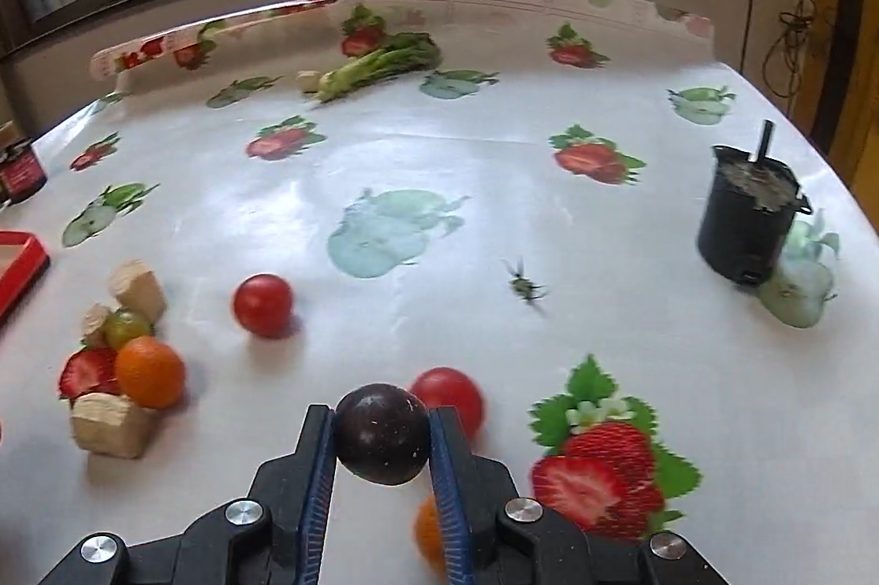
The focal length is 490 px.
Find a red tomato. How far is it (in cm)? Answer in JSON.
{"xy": [262, 298], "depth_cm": 23.6}
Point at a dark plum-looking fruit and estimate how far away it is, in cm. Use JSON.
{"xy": [381, 422], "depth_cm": 11.8}
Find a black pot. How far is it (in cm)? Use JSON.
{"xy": [740, 234], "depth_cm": 21.2}
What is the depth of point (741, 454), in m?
0.161
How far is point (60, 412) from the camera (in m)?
0.225
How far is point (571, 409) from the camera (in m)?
0.194
